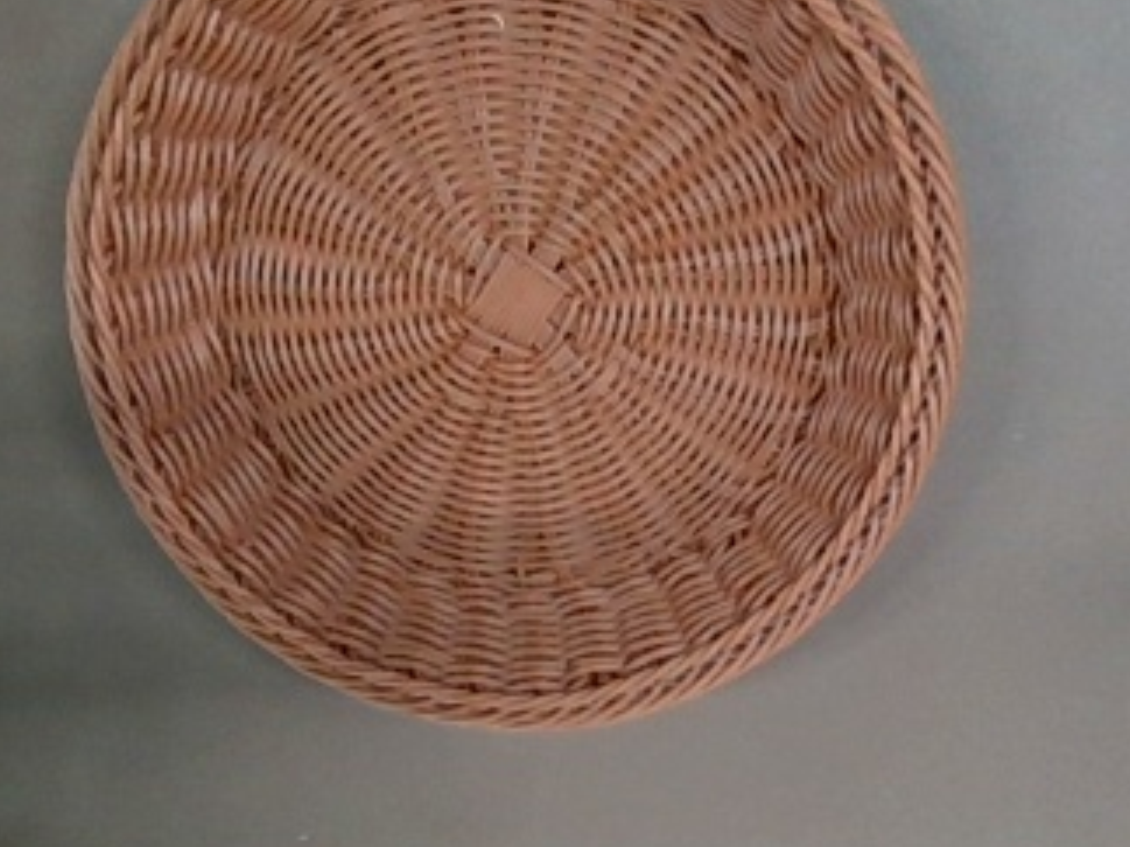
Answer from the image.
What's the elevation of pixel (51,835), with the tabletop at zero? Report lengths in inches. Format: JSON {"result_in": 0.0}
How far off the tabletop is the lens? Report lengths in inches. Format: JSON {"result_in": 19.5}
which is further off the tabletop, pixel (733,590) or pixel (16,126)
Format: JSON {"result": "pixel (733,590)"}
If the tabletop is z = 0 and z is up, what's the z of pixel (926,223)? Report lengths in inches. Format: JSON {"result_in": 2.3}
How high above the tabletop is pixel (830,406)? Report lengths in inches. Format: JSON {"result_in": 0.8}
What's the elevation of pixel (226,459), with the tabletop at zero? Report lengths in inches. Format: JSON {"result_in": 1.0}
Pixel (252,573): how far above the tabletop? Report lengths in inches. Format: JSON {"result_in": 1.7}
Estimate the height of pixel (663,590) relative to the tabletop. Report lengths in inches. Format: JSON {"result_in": 1.0}
